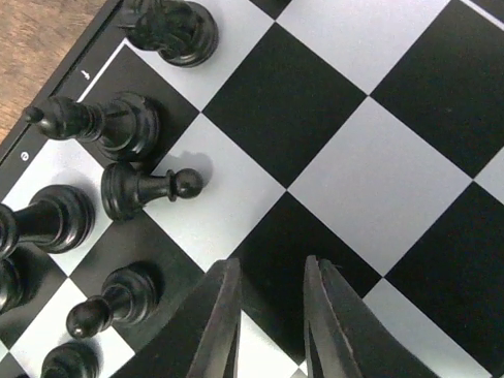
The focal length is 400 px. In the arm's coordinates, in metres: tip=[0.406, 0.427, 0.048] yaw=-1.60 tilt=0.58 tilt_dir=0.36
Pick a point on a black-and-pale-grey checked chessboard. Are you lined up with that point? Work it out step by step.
Black-and-pale-grey checked chessboard: at (386, 120)
Going straight down, the gripper lands at: (278, 275)
Error right in the picture ≈ 0.027 m
Error up in the picture ≈ 0.039 m
Picture right, in the arm's axes = (cos(yaw), sin(yaw)) = (cos(-1.60), sin(-1.60)) = (-0.029, -1.000)
Picture up, in the arm's axes = (-sin(yaw), cos(yaw)) = (1.000, -0.029)
Move = error right × picture right + error up × picture up = 0.027 × (-0.029, -1.000) + 0.039 × (1.000, -0.029) = (0.038, -0.028) m
Target = tip + move = (0.406, 0.427) + (0.038, -0.028) = (0.444, 0.399) m
Length of the move = √(0.038² + (-0.028)²) = 0.047 m
Lined up (within 0.02 m)? 0.047 ≥ 0.02, so no
